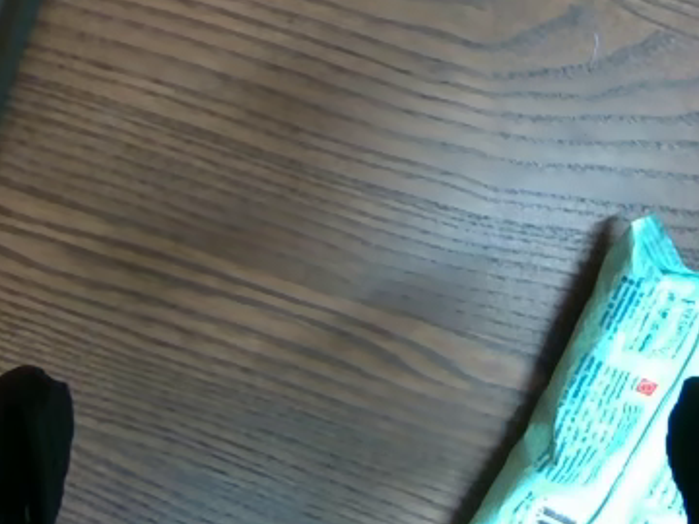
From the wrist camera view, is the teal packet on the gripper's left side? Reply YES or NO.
NO
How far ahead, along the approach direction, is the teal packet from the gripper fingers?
7.6cm more.
